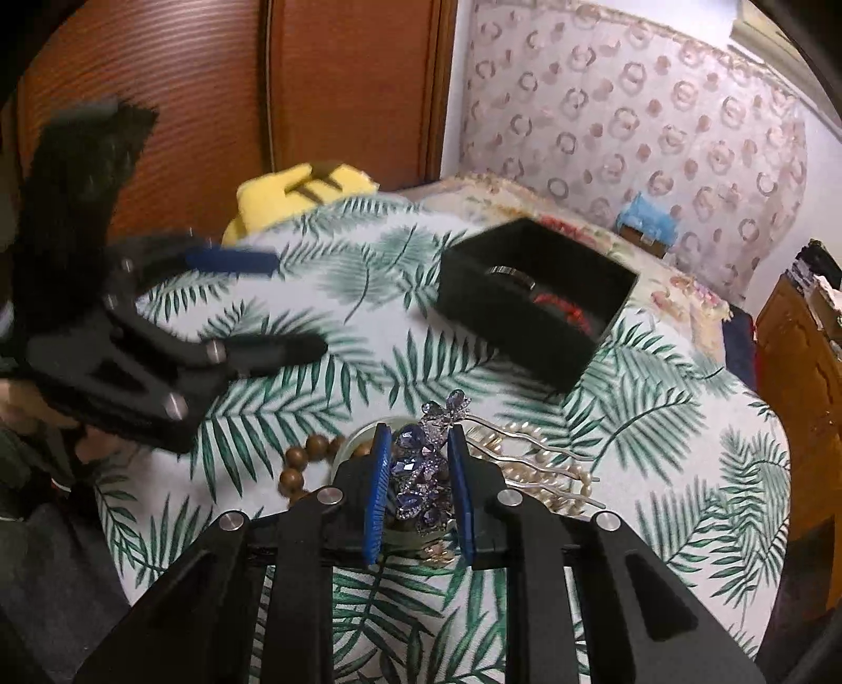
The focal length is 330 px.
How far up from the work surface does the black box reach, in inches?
around 2.2 inches

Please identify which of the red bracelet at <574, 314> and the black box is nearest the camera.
the black box

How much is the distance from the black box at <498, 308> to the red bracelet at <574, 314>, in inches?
around 3.9 inches

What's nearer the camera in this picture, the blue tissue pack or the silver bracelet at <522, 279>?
the silver bracelet

